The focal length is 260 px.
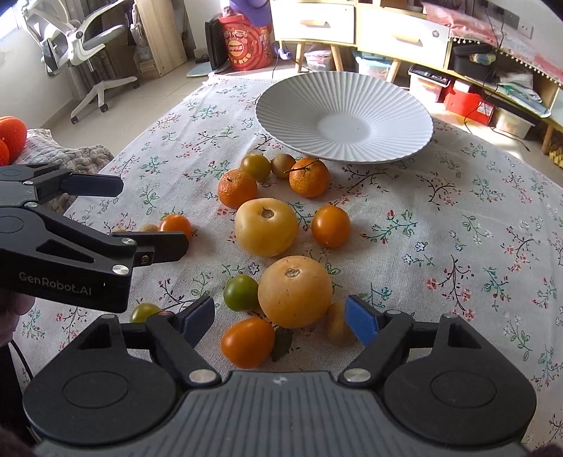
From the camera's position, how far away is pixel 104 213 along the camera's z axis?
0.833 ft

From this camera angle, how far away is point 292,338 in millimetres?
172

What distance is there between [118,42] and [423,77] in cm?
186.4

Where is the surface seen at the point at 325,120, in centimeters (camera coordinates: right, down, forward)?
(5.8, -14.7, 30.0)

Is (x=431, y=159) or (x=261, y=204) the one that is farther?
(x=431, y=159)

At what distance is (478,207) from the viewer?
213mm

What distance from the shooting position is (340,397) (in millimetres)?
48

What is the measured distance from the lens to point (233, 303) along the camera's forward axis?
0.580ft

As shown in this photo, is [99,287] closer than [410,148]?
Yes

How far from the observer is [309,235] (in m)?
0.218

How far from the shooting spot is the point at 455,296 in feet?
0.558

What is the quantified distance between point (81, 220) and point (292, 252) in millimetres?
259

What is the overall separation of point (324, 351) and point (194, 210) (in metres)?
0.171

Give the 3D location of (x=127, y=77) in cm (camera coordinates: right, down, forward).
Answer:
(-101.6, -108.2, 129.5)

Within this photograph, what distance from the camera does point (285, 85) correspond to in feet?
0.989

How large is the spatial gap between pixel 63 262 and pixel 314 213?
0.645ft

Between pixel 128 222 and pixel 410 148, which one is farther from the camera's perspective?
pixel 128 222

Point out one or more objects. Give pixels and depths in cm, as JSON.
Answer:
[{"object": "brown fruit", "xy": [335, 324], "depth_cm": 15.4}, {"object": "dark leaf", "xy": [282, 344], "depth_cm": 16.4}, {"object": "floral cloth", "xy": [474, 225], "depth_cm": 20.4}]
